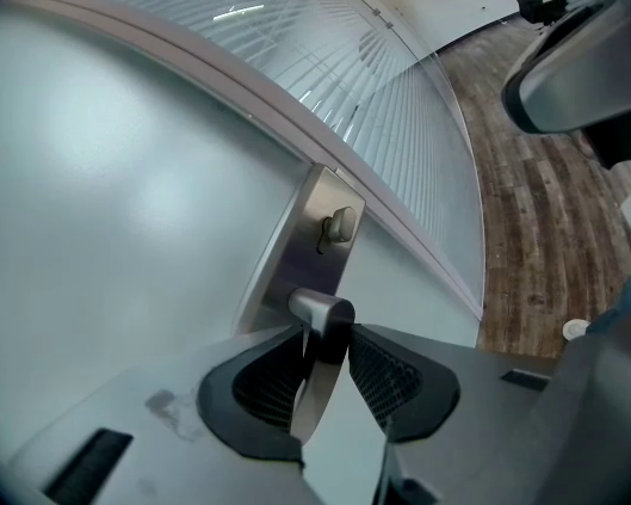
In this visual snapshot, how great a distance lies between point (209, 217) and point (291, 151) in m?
0.096

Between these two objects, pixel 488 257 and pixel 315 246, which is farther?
pixel 488 257

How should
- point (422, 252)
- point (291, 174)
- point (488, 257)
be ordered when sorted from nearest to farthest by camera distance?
point (291, 174)
point (422, 252)
point (488, 257)

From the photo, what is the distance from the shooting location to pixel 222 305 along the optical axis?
13.3cm

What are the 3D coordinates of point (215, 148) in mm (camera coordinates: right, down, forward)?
(-88, -88, 130)

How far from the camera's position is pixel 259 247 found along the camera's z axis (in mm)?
152

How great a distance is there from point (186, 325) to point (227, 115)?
0.604 ft

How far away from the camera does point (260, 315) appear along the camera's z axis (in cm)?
12.7

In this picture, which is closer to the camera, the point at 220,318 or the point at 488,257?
the point at 220,318

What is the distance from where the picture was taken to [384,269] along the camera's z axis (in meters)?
0.250

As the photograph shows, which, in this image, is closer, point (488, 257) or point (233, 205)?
point (233, 205)

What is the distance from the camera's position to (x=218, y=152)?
0.433 ft

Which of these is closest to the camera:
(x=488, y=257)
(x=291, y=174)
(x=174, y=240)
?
(x=174, y=240)

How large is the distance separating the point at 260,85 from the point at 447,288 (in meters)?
0.519

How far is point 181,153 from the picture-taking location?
11.5 cm

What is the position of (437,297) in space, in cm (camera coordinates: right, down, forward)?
(26.7, 10.5, 34.9)

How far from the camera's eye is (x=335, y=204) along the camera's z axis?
0.453ft

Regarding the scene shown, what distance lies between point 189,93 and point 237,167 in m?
0.090

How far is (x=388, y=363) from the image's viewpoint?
0.067 m

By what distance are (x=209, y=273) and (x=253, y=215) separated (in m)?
0.060

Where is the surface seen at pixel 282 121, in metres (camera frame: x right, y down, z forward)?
(-0.033, -0.122, 0.142)

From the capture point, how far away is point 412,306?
0.954 ft

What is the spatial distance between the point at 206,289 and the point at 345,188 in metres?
0.136
